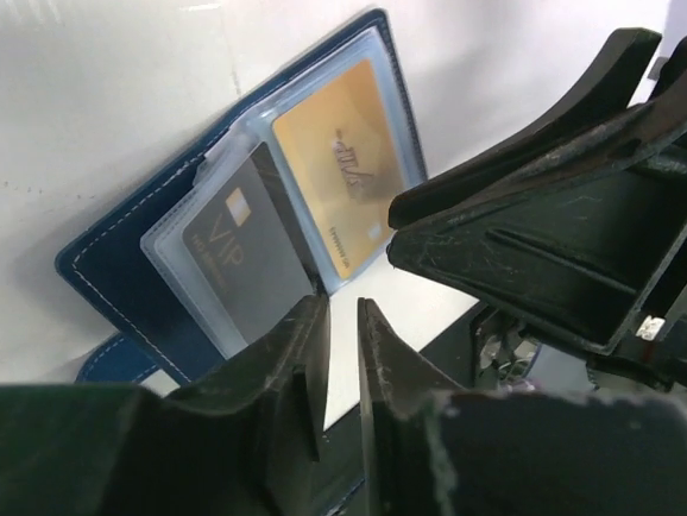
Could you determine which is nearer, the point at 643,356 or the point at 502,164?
the point at 502,164

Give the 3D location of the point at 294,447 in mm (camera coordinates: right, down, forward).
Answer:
(-9, 34, 84)

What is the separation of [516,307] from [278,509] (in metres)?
0.117

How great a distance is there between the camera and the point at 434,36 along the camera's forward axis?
0.743 feet

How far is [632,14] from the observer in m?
0.393

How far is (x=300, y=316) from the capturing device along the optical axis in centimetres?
12.0

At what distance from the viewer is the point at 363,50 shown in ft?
0.619

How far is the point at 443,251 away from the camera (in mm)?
163

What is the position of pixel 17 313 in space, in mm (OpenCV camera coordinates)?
(-98, 17, 142)

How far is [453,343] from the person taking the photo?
34.7cm

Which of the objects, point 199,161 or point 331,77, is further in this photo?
point 331,77

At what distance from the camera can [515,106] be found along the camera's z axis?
302 millimetres

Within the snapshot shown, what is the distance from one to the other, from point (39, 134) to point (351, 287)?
6.00 inches

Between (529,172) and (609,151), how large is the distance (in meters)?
0.025

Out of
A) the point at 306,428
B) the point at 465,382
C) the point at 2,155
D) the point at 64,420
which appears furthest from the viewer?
the point at 465,382

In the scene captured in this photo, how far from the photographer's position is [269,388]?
0.075 meters

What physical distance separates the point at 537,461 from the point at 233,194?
0.467 feet

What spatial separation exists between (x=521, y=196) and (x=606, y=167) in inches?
1.03

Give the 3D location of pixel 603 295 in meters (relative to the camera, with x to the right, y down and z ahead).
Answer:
(0.084, 0.012, 0.148)

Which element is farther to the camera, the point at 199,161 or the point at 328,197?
the point at 328,197

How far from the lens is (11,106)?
12.4 centimetres

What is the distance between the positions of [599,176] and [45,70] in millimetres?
157

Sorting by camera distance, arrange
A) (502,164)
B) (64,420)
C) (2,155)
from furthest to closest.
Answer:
(502,164) → (2,155) → (64,420)
